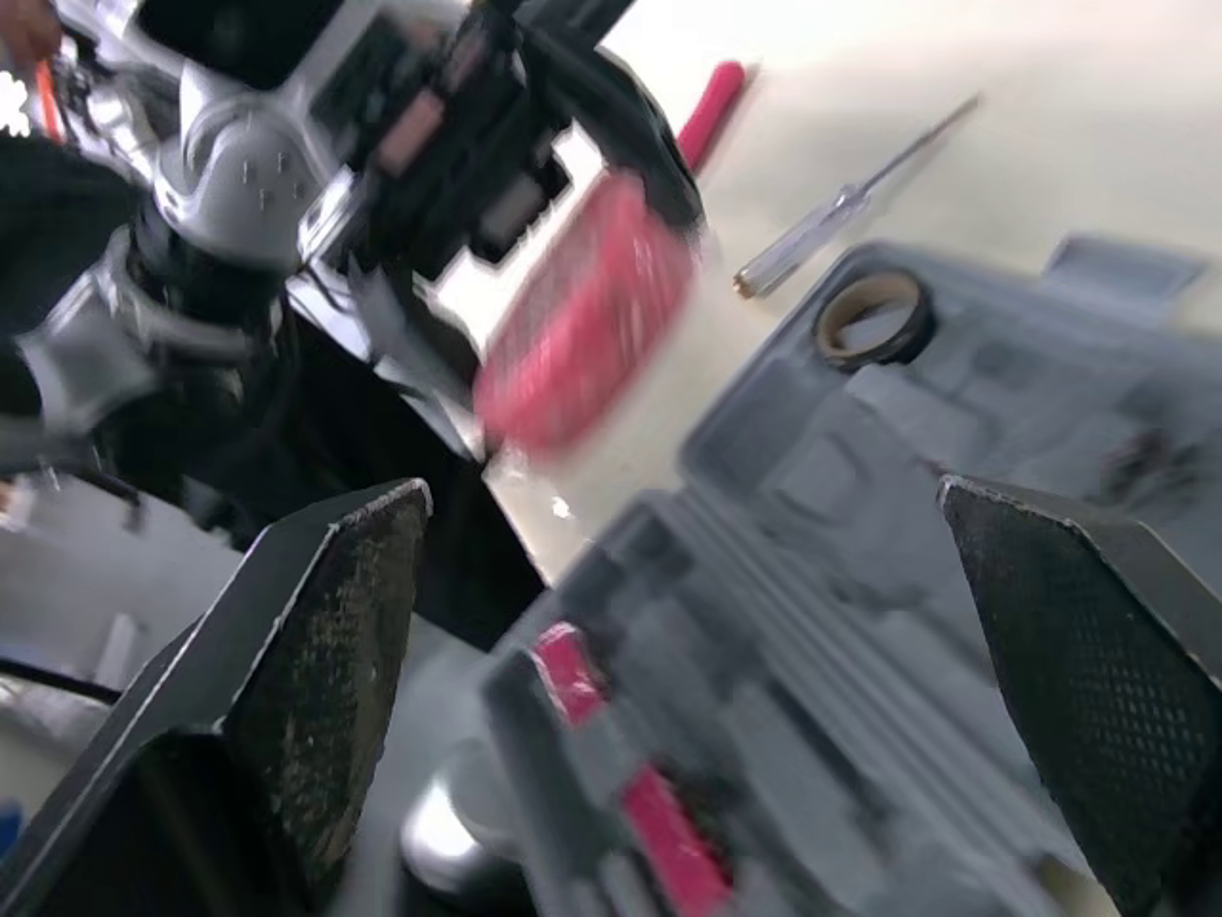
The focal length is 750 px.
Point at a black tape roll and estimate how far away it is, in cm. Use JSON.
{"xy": [892, 287], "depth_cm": 26.2}
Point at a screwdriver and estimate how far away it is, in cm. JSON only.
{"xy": [770, 268], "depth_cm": 32.5}
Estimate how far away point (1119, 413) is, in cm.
19.7
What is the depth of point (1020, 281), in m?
0.23
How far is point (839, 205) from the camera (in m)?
0.31
